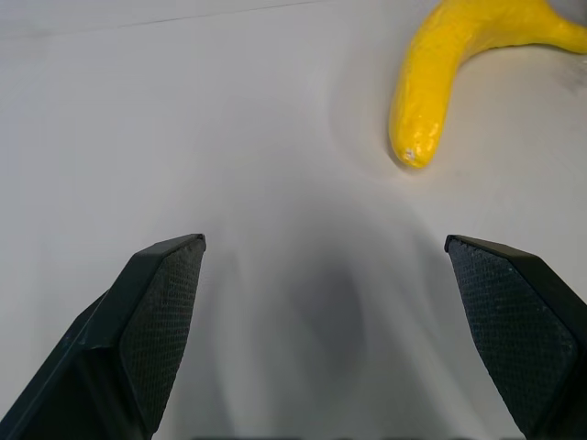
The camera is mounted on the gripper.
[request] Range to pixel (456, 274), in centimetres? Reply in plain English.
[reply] Along the camera's viewing axis, pixel (456, 274) is 10cm out.
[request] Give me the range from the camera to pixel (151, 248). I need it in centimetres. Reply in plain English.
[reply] Looking through the camera, pixel (151, 248) is about 8cm away.
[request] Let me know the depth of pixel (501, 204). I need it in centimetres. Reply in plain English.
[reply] From the viewpoint of this photo, pixel (501, 204) is 14cm away.
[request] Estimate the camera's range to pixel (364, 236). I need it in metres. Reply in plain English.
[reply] The depth of pixel (364, 236) is 0.14m.
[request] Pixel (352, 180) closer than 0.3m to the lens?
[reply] yep
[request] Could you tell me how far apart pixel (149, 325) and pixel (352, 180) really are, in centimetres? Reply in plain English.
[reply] A string stretched from pixel (149, 325) to pixel (352, 180) would measure 11cm.
